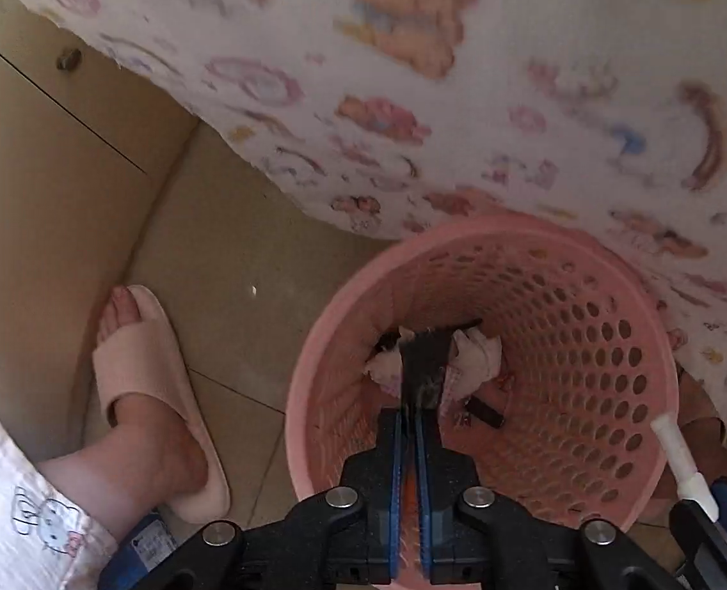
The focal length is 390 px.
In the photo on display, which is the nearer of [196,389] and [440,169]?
[440,169]

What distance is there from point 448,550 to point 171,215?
0.459m

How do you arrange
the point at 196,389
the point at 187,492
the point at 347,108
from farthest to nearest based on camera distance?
the point at 196,389, the point at 187,492, the point at 347,108

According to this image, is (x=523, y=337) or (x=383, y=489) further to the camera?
(x=523, y=337)

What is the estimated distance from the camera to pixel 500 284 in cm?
29.8

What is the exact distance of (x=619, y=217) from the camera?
4.26 inches

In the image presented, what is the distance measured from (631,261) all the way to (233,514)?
466 millimetres

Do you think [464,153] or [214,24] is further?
[464,153]

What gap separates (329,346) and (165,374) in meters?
0.257

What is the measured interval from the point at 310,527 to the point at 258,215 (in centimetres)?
39.5

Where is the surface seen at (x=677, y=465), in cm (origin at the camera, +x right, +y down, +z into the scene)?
(12.1, 6.6, 10.5)

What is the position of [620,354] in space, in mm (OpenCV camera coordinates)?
(183, 41, 236)

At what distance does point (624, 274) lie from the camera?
19.8cm

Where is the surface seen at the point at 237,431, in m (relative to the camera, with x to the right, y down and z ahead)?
(-0.142, 0.148, 0.402)

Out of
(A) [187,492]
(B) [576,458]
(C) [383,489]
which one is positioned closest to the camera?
(C) [383,489]

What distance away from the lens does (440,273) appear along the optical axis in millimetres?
265

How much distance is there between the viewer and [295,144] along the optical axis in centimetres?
18.8

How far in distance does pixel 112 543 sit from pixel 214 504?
0.519 feet

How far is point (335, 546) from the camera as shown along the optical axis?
0.064 metres

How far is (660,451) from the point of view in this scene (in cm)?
18.8

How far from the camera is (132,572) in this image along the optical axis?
275mm

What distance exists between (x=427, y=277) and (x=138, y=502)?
302 mm

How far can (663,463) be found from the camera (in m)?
0.186
